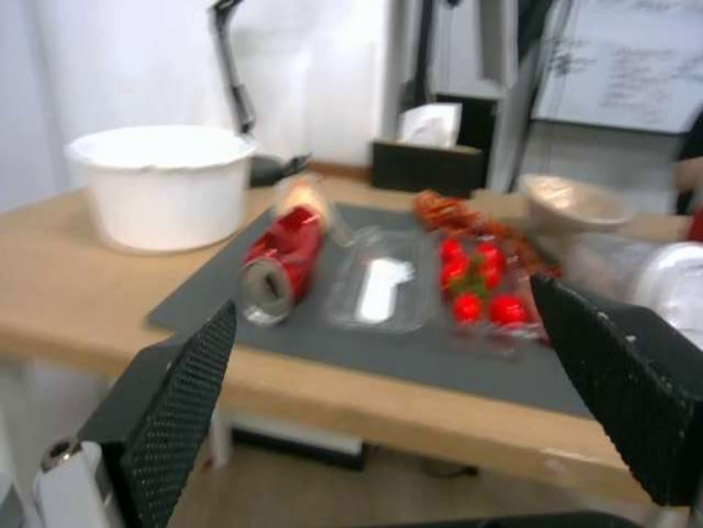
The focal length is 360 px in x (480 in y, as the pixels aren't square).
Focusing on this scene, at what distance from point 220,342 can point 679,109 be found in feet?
10.70

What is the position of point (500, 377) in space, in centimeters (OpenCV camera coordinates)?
(12.9, 7.2, 30.9)

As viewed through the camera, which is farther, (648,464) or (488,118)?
(488,118)

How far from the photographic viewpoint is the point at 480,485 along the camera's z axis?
1203mm

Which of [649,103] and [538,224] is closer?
[538,224]

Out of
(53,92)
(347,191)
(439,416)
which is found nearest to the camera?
(439,416)

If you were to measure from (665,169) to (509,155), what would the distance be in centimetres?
112.4

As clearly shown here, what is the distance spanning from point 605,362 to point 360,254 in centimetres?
39.9

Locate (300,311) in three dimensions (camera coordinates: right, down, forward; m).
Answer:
(-0.053, 0.035, 0.374)

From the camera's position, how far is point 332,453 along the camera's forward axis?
1.22 metres

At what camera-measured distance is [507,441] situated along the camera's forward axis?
0.828 ft

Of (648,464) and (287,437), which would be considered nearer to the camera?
(648,464)

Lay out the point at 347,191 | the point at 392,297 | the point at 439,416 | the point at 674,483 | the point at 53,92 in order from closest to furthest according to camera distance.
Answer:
the point at 674,483
the point at 439,416
the point at 392,297
the point at 347,191
the point at 53,92

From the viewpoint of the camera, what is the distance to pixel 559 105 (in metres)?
2.48

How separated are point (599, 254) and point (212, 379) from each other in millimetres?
436

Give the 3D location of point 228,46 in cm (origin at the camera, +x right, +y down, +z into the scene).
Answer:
(-27.9, -37.6, 81.3)

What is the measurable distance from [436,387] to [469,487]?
1077 millimetres

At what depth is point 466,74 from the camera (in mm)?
2587

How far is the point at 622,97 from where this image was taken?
2.39 m

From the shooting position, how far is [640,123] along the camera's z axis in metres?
2.42

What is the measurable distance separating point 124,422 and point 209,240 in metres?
0.46

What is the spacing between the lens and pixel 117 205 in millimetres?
433

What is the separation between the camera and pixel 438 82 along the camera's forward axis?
264.2 cm
